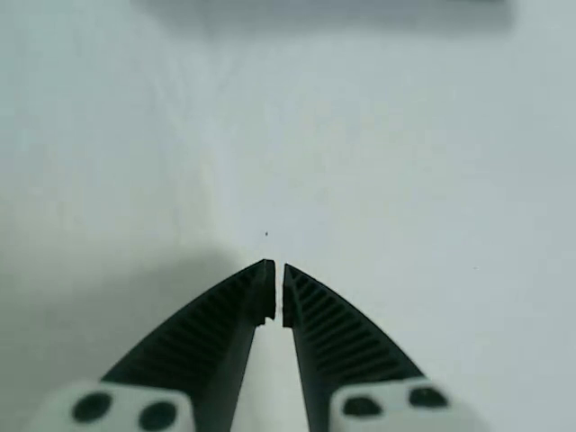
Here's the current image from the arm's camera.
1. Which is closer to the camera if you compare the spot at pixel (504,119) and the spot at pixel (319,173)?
spot at pixel (319,173)
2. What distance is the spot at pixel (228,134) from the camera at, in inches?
5.8
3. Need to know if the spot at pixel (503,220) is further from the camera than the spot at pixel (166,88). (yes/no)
Yes
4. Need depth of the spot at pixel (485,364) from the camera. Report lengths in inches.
6.2
